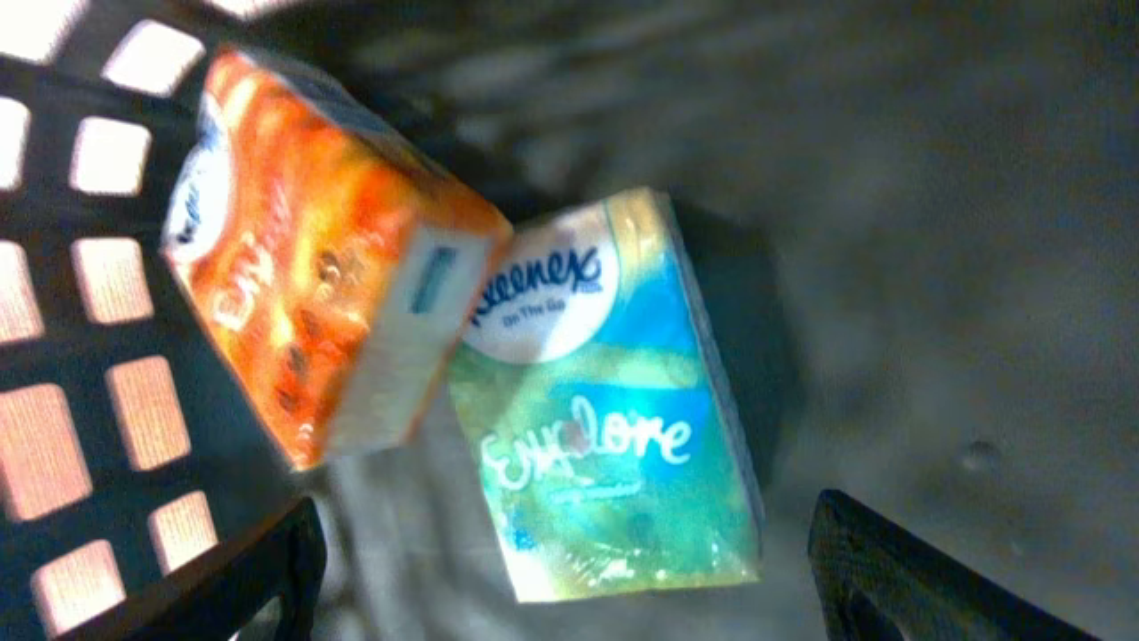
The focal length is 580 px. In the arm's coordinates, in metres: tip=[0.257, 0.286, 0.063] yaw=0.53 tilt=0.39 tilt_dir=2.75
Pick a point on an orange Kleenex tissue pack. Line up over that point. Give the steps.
Orange Kleenex tissue pack: pixel (333, 246)
Spot straight below the gripper: (582, 491)
Error right in the picture: about -0.036 m
Error up in the picture: about 0.045 m
Picture right, in the arm's axes = (cos(yaw), sin(yaw)) = (cos(0.53), sin(0.53)) = (0.863, 0.506)
Picture up, in the arm's axes = (-sin(yaw), cos(yaw)) = (-0.506, 0.863)
Move = error right * picture right + error up * picture up = -0.036 * (0.863, 0.506) + 0.045 * (-0.506, 0.863) = (-0.054, 0.021) m
Goal = tip + move = (0.257, 0.286) + (-0.054, 0.021) = (0.203, 0.307) m
Length of the move = sqrt((-0.054)^2 + 0.021^2) = 0.058 m
Already lined up (within 0.02 m)? 0.058 >= 0.02, so no
